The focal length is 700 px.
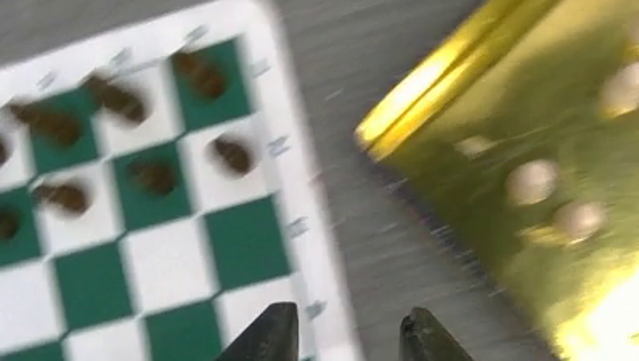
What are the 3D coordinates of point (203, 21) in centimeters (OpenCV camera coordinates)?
(-5.3, -7.2, 32.8)

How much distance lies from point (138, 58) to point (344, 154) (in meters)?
0.106

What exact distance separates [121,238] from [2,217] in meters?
0.056

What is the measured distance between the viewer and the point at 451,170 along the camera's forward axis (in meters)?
0.295

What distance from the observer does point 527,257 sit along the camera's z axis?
284 mm

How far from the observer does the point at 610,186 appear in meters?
0.283

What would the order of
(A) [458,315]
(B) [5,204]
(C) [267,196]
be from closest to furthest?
(A) [458,315] → (C) [267,196] → (B) [5,204]

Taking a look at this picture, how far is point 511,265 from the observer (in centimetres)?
28.5

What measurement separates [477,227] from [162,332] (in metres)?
0.145

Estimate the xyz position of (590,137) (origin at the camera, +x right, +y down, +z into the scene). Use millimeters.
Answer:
(113, -18, 287)

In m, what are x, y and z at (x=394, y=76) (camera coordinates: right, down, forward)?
(0.033, -0.045, 0.309)

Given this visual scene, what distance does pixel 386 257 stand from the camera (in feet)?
0.977

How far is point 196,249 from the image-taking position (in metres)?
0.311

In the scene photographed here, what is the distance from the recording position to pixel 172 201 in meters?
0.316

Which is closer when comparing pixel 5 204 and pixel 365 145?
pixel 365 145

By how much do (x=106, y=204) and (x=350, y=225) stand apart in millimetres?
112

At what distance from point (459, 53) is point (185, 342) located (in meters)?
0.170

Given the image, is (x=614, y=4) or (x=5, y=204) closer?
(x=614, y=4)

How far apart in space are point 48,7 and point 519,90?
22.3 cm

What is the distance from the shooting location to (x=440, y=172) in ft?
0.970

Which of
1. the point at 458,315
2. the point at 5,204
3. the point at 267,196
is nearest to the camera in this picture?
the point at 458,315

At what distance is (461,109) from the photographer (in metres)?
0.299
